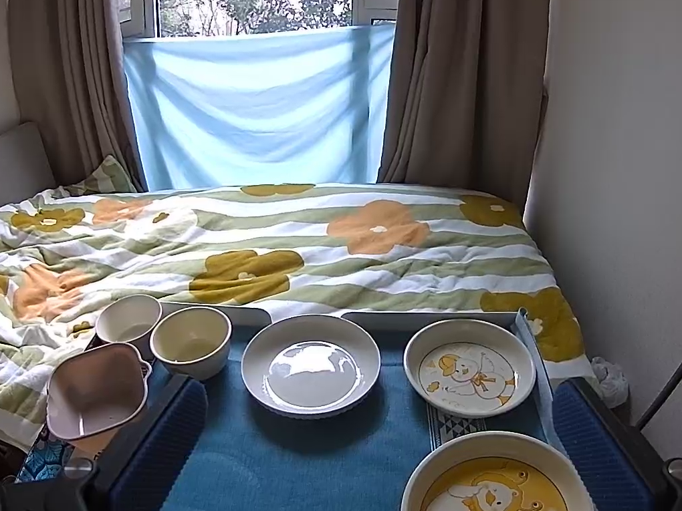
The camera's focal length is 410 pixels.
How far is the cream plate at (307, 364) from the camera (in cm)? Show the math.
Actual size ≈ 18.0 cm
Edge pixels: (241, 366), (379, 366)
Size in the image = 379 - 241 = 138 px
Depth = focal length * actual size / size in the image = 410 * 18.0 / 138 = 53.5 cm
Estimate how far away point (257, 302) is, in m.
0.892
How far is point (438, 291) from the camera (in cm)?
98.5
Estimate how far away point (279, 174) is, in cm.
166.3
